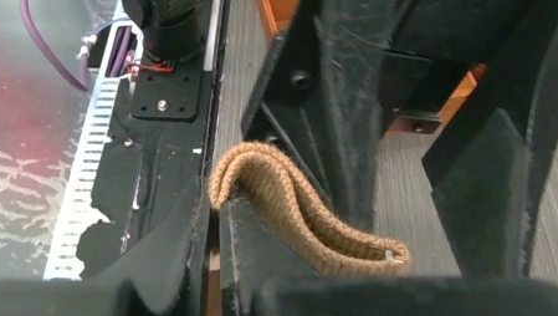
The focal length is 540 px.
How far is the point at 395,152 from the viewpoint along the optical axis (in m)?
0.534

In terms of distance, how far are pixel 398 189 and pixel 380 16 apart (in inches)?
14.67

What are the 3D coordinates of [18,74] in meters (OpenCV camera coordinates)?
(-0.296, -0.095, 0.578)

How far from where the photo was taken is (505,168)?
18.8 cm

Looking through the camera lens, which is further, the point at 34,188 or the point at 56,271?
the point at 34,188

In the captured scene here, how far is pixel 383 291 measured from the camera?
0.116 feet

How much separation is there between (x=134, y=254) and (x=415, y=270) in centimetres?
41.3

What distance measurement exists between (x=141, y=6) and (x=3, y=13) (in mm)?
253

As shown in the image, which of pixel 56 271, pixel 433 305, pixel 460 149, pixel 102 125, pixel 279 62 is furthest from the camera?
pixel 102 125

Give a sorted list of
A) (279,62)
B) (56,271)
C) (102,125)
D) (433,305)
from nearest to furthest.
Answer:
(433,305) → (279,62) → (56,271) → (102,125)

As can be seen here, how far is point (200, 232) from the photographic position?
0.104 meters

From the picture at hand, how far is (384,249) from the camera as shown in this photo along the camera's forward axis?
139mm

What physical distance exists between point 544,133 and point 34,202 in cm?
45.0

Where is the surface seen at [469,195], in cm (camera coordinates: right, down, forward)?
(6.8, 1.3, 20.3)

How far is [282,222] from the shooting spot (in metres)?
0.134

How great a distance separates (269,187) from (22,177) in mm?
449

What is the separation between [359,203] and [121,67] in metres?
0.480

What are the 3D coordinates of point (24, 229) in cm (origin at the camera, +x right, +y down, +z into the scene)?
(-23.7, 6.7, 48.1)

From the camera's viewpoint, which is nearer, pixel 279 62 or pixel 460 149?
pixel 279 62

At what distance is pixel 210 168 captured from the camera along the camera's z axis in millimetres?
525

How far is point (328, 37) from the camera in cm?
15.4

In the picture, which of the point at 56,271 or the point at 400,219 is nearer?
the point at 56,271

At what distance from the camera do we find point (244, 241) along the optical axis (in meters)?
0.098
